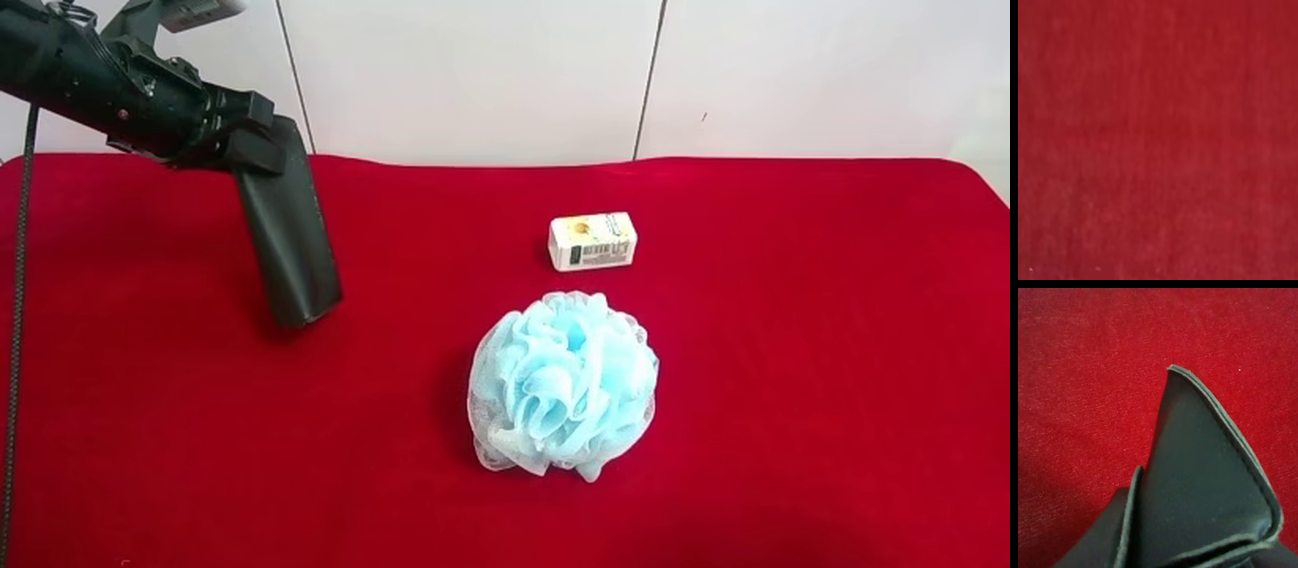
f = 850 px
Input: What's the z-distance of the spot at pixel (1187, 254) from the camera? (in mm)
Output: 385
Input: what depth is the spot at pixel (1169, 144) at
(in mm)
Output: 412
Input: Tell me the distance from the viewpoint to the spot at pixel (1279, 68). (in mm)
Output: 431
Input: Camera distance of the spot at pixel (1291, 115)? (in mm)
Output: 417
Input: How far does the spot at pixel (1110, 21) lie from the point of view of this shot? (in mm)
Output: 450
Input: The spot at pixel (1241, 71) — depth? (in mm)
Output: 430
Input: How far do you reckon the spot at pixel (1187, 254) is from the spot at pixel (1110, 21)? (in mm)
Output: 137
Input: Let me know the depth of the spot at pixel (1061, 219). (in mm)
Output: 395
